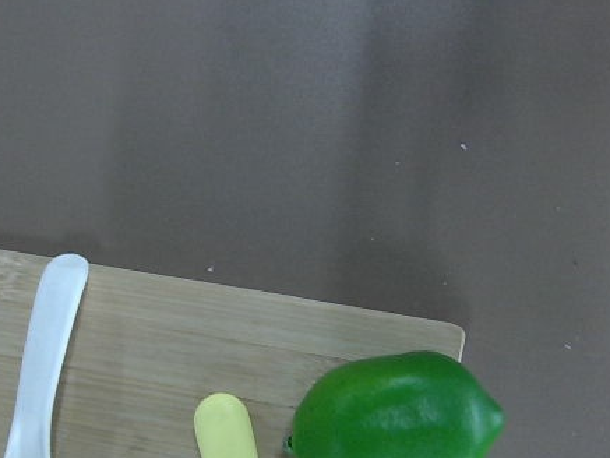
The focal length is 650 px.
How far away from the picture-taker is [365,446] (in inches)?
8.26

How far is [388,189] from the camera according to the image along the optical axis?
27.4 centimetres

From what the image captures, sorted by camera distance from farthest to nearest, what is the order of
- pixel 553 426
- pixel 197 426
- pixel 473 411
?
pixel 553 426 → pixel 197 426 → pixel 473 411

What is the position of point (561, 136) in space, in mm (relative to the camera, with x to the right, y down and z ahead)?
(105, -38, 275)

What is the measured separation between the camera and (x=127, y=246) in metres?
0.273

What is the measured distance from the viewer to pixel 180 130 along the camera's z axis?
275mm

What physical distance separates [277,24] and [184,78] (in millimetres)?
46

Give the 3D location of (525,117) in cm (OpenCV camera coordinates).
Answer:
(9.0, -4.6, 27.5)

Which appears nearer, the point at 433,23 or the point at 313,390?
the point at 313,390

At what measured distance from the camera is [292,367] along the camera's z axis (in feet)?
0.833

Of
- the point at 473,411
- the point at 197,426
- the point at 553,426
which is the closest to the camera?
the point at 473,411

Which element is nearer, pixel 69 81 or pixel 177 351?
pixel 177 351

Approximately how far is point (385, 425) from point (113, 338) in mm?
114

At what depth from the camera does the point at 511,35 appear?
10.89 inches

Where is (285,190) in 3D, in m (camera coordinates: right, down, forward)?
(-0.008, -0.016, 0.274)

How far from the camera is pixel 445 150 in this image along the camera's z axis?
0.275m

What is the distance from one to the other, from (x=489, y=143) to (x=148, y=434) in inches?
7.20

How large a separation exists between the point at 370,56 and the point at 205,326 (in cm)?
13.2

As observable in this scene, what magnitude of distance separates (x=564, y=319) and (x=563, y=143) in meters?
0.072

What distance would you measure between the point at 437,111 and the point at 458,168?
0.025m

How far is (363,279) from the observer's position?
27.3cm

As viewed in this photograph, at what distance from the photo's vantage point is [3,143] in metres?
0.275

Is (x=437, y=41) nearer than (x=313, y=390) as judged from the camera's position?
No
